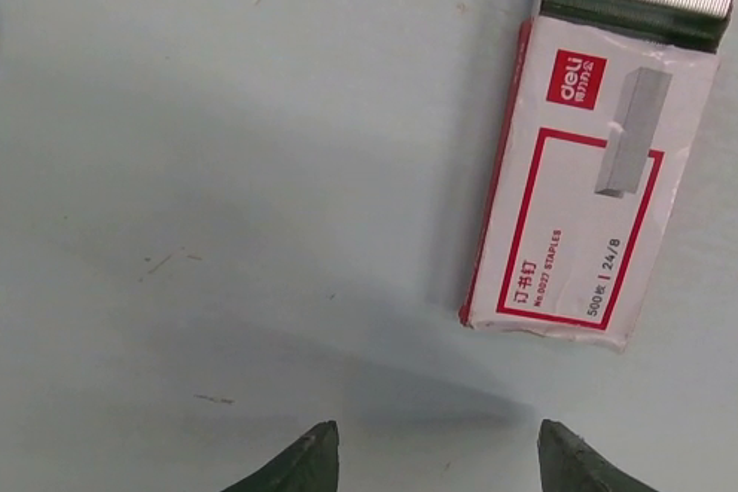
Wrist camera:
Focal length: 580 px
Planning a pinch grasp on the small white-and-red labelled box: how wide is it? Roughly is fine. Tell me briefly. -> Looks like 4 cm.
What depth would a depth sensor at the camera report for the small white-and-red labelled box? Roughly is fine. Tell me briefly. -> Close to 11 cm.
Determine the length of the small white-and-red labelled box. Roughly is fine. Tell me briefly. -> Looks like 6 cm.
